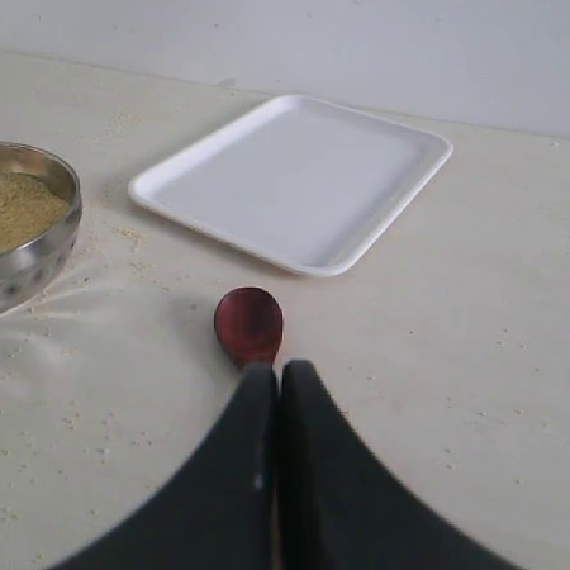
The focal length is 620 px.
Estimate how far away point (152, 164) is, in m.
0.550
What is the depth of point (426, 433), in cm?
33.1
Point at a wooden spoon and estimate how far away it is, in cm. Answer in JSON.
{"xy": [251, 323], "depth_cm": 37.4}
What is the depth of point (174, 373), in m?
0.354
